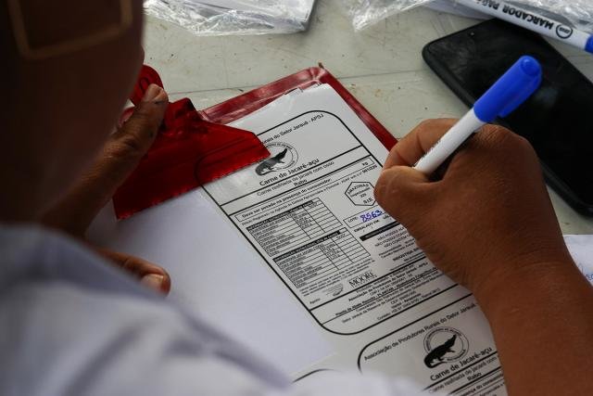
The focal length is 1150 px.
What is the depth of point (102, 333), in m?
0.526
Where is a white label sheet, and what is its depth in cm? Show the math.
Location: (326, 215)
Edges: (265, 109), (385, 319)
Apparent span = sqrt((385 - 265)**2 + (319 - 109)**2) = 242 px
Physical span ~ 16.5 cm
Depth = focal length * physical span / apparent span = 1150 * 16.5 / 242 = 78.4 cm
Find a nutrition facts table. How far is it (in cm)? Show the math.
Location: (294, 227)
Edges: (256, 239), (333, 214)
Apparent span = sqrt((333 - 256)**2 + (239 - 214)**2) = 81 px
Physical span ~ 5.5 cm
Depth = focal length * physical span / apparent span = 1150 * 5.5 / 81 = 78.1 cm
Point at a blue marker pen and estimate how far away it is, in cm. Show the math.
Location: (486, 110)
Edges: (418, 170), (538, 64)
Apparent span = sqrt((538 - 418)**2 + (170 - 64)**2) = 160 px
Physical span ~ 9.9 cm
Depth = focal length * physical span / apparent span = 1150 * 9.9 / 160 = 71.2 cm
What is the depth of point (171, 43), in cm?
87.7
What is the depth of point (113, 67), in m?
0.546
